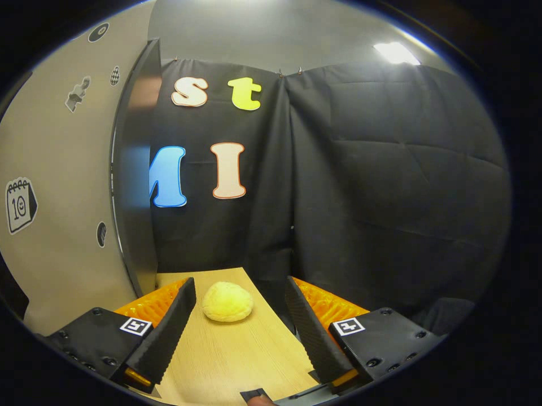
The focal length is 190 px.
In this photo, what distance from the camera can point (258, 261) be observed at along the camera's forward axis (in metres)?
0.938

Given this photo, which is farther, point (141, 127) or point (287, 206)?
point (287, 206)

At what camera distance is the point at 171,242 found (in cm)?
71.0

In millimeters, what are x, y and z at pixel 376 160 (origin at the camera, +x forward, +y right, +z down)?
(647, 450, -197)

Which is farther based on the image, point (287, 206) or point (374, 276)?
point (287, 206)

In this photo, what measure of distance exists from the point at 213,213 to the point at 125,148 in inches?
22.92

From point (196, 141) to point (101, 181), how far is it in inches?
24.07

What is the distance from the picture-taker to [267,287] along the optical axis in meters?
0.939

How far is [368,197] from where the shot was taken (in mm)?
686

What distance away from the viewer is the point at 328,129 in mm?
765

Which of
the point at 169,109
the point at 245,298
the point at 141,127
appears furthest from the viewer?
the point at 169,109

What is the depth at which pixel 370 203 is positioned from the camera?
0.686 metres

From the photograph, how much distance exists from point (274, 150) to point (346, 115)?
0.416 metres

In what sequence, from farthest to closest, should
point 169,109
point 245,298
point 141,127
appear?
point 169,109, point 245,298, point 141,127

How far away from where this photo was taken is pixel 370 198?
68.3 centimetres

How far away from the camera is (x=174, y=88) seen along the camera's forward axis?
62.2 centimetres

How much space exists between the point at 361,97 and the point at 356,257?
829 millimetres

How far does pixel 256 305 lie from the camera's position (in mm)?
497

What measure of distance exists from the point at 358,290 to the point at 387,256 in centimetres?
23.6

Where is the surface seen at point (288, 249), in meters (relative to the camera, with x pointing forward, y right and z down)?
(0.948, 0.102, 0.283)

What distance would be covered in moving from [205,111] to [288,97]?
1.630 feet

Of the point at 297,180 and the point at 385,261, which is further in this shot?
the point at 297,180

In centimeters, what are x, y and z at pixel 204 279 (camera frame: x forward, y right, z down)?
(65.2, -26.7, 36.3)
